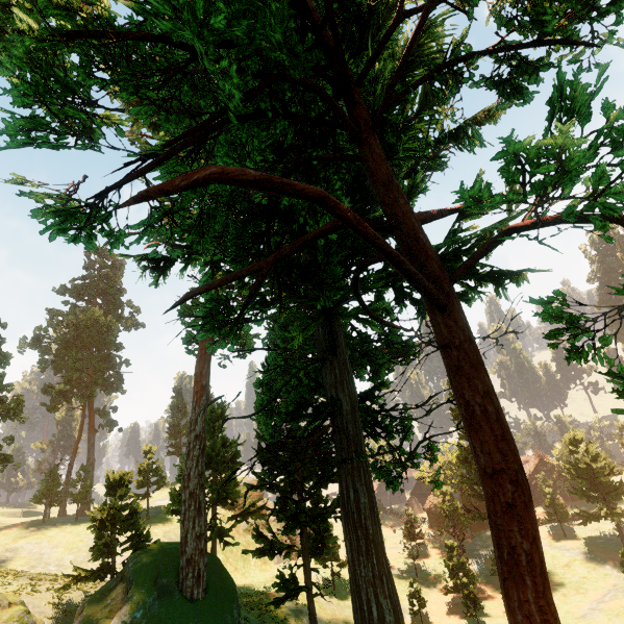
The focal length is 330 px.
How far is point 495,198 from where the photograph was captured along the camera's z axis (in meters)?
2.77

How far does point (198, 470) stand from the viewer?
2269cm

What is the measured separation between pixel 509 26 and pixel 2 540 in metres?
55.2

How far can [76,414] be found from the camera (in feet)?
256

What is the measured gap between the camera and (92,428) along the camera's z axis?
48765mm

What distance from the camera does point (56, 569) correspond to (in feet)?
100

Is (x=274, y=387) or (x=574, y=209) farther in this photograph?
(x=274, y=387)

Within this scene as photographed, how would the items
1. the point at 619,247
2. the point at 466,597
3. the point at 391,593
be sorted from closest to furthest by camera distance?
the point at 391,593 → the point at 466,597 → the point at 619,247

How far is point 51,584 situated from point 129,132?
35.7 metres

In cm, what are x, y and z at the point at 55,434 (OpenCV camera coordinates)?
(-5629, 2702, 7467)

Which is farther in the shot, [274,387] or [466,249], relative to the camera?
[274,387]

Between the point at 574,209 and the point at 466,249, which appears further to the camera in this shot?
the point at 466,249

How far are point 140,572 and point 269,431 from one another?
1145 cm

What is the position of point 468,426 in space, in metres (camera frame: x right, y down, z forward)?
(1.75, 1.28, 3.68)

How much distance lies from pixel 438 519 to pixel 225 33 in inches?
2807

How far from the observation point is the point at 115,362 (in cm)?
5599

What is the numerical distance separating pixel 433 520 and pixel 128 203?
72.8m

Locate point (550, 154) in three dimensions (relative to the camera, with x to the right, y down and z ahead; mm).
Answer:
(1899, -1251, 2605)

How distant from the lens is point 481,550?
4643 centimetres

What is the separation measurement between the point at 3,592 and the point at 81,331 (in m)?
36.8

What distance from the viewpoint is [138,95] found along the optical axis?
4.51 m

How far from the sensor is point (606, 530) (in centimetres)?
4555

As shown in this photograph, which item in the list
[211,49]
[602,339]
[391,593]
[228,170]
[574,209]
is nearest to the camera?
[228,170]
